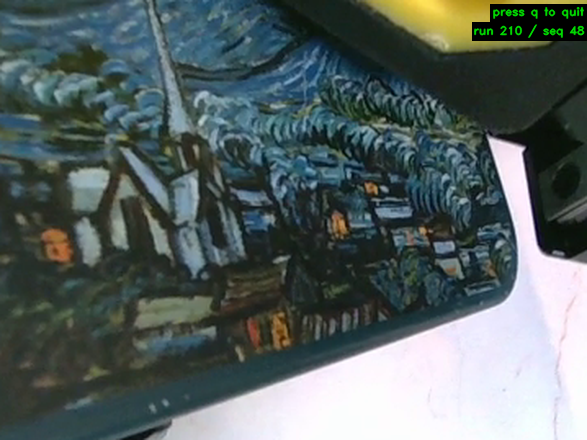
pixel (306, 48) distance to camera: 8 centimeters
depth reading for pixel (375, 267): 8 centimeters
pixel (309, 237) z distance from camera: 7 centimeters
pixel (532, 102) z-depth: 7 centimeters
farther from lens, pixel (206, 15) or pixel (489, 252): pixel (489, 252)
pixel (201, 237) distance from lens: 6 centimeters
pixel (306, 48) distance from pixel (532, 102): 3 centimeters
